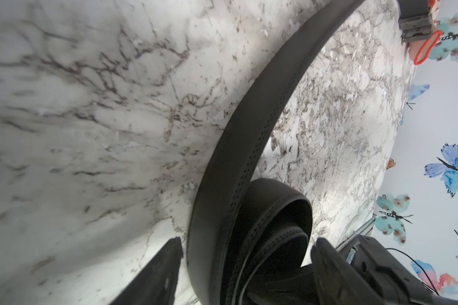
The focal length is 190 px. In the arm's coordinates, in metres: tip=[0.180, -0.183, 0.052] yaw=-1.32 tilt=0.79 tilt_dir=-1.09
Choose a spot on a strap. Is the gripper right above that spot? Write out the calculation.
Strap: pixel (251, 221)
Spot straight below the gripper: (223, 228)
Gap right in the picture ≈ 0.020 m
Gap up in the picture ≈ -0.005 m, ignoring height (the point only appears above the landing spot because of the viewpoint)
Picture right, in the arm's axes = (cos(yaw), sin(yaw)) = (cos(-1.32), sin(-1.32)) = (0.248, -0.969)
Picture up, in the arm's axes = (-sin(yaw), cos(yaw)) = (0.969, 0.248)
Move = gap right × picture right + gap up × picture up = 0.020 × (0.248, -0.969) + (-0.005) × (0.969, 0.248) = (0.000, -0.021) m
New position = tip + move = (0.180, -0.183) + (0.000, -0.021) = (0.180, -0.204) m
Length of the move = √(0.000² + (-0.021)²) = 0.021 m
Lined up (within 0.02 m)? 0.021 ≥ 0.02, so no
